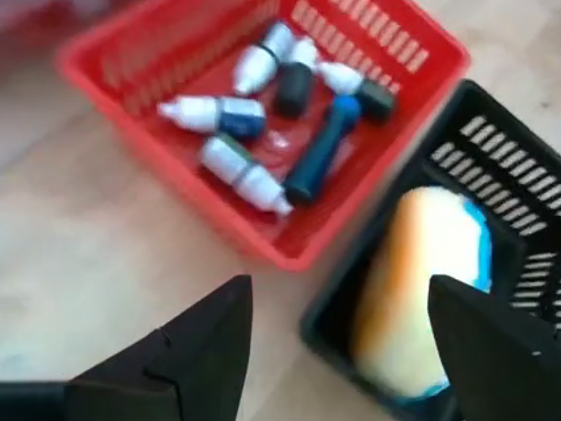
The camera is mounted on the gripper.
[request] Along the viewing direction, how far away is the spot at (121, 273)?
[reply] 7.1 inches.
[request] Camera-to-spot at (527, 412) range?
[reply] The depth is 2.6 inches.
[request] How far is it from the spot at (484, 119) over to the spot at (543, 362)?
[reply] Just about 6.8 inches.
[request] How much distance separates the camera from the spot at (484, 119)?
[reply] 8.2 inches or so.
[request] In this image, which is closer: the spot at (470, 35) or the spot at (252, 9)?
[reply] I'd say the spot at (252, 9).
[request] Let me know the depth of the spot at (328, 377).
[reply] I'd say 7.5 inches.
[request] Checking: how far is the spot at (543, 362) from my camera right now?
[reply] About 2.4 inches from the camera.
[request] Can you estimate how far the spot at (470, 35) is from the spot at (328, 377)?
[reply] Looks like 10.2 inches.
